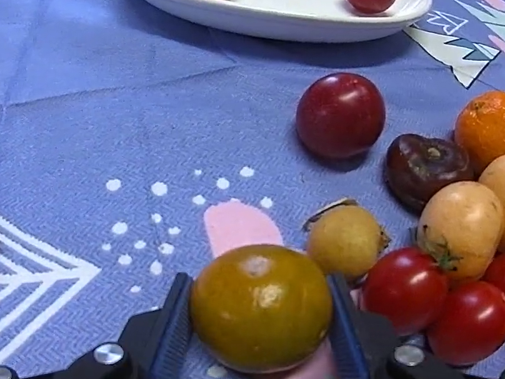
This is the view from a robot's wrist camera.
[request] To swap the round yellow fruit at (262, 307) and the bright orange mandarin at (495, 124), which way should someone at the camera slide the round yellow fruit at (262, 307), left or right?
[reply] right
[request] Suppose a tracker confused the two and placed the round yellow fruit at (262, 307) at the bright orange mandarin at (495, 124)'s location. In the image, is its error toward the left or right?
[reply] right
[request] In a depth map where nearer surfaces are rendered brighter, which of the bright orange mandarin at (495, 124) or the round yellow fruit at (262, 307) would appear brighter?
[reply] the round yellow fruit
